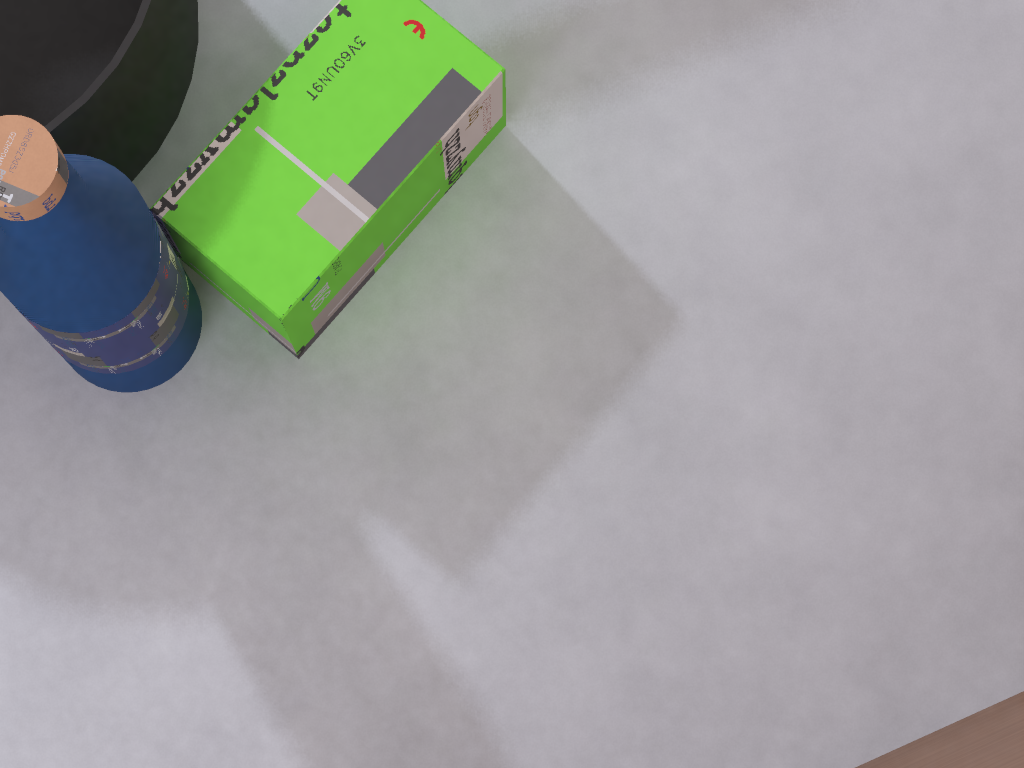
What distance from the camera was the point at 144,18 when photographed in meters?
0.856

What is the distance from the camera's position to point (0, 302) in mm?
955

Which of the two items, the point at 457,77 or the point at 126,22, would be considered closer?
the point at 457,77

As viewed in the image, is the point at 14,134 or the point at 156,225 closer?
the point at 14,134

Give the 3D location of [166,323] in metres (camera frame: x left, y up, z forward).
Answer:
(0.131, 0.023, 0.884)

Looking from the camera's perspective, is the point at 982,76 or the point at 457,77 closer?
the point at 457,77

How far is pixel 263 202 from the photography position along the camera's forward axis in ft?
2.906

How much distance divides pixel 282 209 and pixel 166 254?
5.4 centimetres

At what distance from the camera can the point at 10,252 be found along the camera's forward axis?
0.784 m

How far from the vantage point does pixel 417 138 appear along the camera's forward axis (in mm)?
891

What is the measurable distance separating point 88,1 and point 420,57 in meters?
0.165

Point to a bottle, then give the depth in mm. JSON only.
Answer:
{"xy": [91, 264], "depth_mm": 791}

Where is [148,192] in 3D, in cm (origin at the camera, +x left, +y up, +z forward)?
(15.1, 7.9, 96.4)

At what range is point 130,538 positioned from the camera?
93.6cm

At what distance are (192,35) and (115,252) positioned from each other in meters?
0.187

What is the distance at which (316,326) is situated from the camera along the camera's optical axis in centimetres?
93.4

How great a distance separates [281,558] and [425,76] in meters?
0.202

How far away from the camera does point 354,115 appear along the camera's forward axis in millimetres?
892
